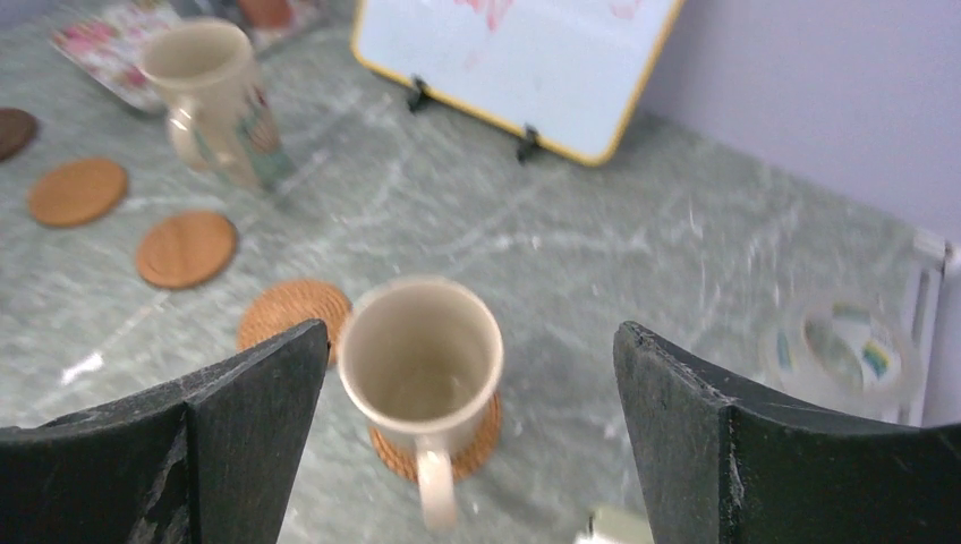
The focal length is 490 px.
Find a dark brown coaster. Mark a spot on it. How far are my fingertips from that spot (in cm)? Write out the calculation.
Where the fingertips would meet: pixel (470, 331), depth ≈ 14.9 cm
Dark brown coaster: pixel (188, 246), depth ≈ 47.4 cm
Forward = object depth − fingertip depth = 47.4 − 14.9 = 32.5 cm
Right of the fingertips ≈ -28.6 cm
Down from the fingertips ≈ -4.1 cm
Total distance = √(forward² + right² + down²) = √(32.5² + (-28.6)² + (-4.1)²) = 43.5 cm
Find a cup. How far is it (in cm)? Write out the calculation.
Position in the image: (198, 65)
Edges: (167, 127), (265, 87)
Size in the image = √((265 − 167)² + (127 − 87)²) = 106 px
True size ≈ 9.3 cm
Depth = focal length × true size / size in the image = 490 × 9.3 / 106 = 43.0 cm
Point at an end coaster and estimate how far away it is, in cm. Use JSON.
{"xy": [472, 458], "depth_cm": 38.3}
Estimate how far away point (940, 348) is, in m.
0.49
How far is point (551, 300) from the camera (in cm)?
46.6
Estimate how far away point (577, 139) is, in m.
0.53
